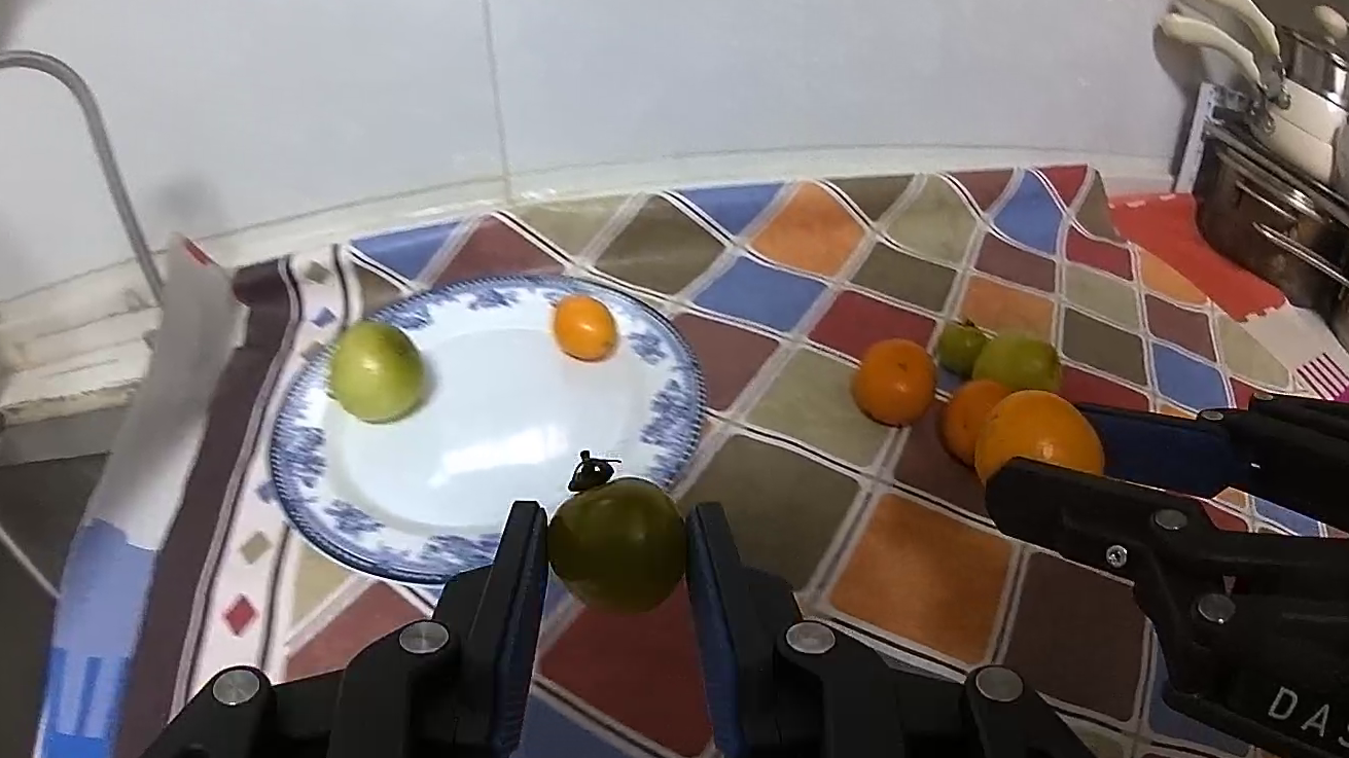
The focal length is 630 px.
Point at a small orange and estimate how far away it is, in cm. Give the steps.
Pixel: (584, 331)
Opposite edges: (584, 295), (584, 360)
Size in the image = 360 - 295 = 65 px
Physical size ≈ 3.4 cm
Distance = focal length × physical size / size in the image = 630 × 3.4 / 65 = 33.0 cm
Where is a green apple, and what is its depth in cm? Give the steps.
Pixel: (379, 377)
Opposite edges: (366, 421), (390, 325)
Size in the image = √((390 - 366)² + (421 - 325)²) = 99 px
Physical size ≈ 4.8 cm
Distance = focal length × physical size / size in the image = 630 × 4.8 / 99 = 30.5 cm
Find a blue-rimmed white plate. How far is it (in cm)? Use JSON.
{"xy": [407, 498], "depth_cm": 26.5}
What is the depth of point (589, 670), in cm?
20.2
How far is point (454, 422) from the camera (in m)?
0.304
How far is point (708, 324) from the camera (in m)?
0.362
